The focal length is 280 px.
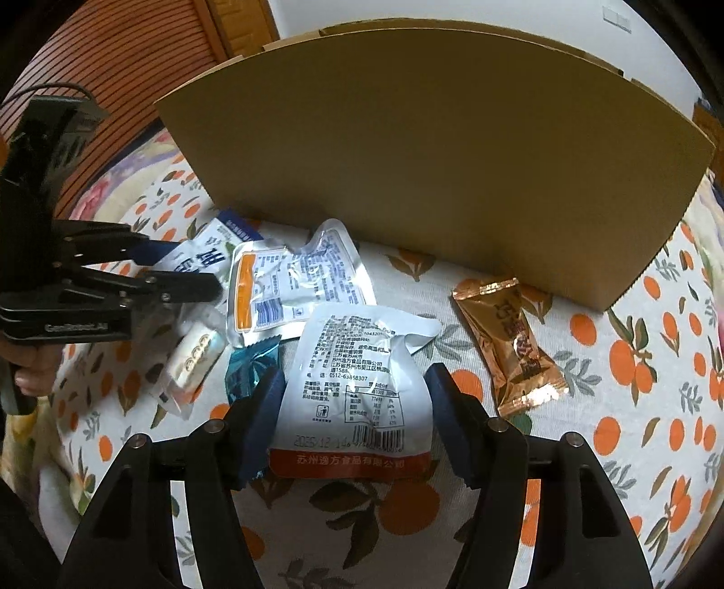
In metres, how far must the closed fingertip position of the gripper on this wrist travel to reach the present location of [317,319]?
0.034

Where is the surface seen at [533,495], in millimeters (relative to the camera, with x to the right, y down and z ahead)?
(81, 88, 83)

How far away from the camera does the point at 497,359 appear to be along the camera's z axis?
0.114 metres

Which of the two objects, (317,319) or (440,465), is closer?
(440,465)

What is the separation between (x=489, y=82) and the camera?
0.198 ft

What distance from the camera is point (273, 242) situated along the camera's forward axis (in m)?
0.167

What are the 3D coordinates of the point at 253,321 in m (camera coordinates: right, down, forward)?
(-0.055, 0.012, 0.145)

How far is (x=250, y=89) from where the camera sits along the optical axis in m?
0.096

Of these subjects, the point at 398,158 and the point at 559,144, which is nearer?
the point at 559,144

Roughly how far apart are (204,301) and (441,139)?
153mm

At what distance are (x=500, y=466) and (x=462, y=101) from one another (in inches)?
4.39

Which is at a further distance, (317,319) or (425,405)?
(317,319)

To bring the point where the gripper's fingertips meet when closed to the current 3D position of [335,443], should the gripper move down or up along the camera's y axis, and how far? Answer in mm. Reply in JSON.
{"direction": "down", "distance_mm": 20}

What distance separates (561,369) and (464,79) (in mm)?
136

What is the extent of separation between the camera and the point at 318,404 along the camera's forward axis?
10.4 cm

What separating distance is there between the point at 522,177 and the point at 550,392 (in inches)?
3.68

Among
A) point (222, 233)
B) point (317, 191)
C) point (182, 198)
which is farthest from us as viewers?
point (182, 198)

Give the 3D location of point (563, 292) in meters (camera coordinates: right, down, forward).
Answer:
(0.117, -0.004, 0.124)

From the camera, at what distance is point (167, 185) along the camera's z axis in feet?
0.997

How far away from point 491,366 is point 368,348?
0.059 m

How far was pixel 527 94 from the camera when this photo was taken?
5.7cm

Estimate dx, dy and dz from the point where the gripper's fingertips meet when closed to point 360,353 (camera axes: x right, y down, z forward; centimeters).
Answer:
(0.1, -1.5, -1.4)

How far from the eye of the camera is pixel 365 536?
0.292ft

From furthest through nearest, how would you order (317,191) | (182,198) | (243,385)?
(182,198) → (317,191) → (243,385)

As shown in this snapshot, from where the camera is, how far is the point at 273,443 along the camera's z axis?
3.74 inches

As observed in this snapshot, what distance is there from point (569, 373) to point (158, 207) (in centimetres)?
42.5

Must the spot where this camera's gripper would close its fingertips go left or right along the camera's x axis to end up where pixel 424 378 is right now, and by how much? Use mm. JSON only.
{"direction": "right", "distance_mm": 29}
